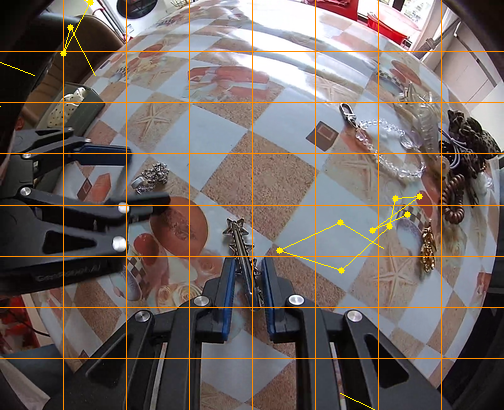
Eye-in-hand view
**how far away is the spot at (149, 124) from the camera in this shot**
162 mm

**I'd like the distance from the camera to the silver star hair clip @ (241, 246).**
128 mm

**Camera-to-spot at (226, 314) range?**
71 mm

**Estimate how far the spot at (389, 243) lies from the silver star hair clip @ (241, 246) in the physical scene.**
116 mm

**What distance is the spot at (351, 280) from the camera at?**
120 mm

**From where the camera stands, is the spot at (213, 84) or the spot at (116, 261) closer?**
the spot at (116, 261)

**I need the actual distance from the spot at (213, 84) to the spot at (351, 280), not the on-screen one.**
215 mm

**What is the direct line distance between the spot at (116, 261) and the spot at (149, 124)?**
147 mm

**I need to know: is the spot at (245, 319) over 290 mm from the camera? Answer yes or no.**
no

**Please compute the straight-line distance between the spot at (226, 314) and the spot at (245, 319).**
62 mm

